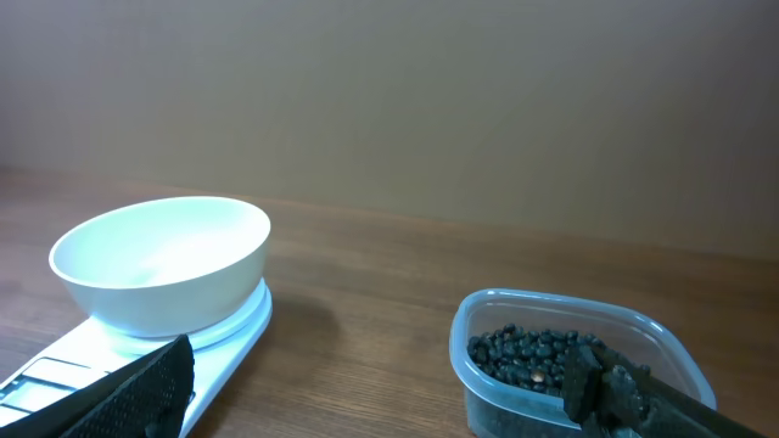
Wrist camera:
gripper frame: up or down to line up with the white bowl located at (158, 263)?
Down
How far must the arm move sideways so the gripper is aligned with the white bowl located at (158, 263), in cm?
Left 22.9 cm
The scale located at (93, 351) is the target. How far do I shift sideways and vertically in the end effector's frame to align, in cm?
Left 23.8 cm / down 15.8 cm
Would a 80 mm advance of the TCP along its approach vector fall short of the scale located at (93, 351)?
Yes
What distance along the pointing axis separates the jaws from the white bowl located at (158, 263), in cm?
26.5 cm
